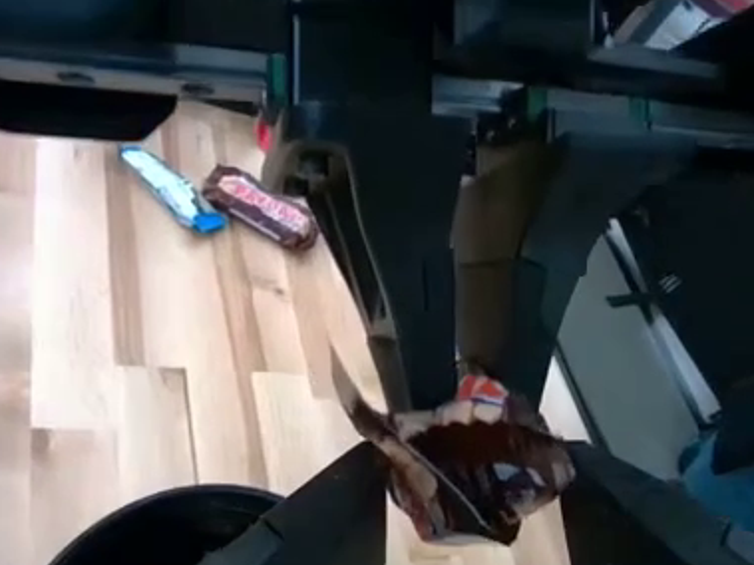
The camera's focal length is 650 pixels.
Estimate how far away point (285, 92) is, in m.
0.10
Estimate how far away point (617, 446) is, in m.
2.06
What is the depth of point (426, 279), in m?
0.12
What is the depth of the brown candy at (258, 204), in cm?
50.5
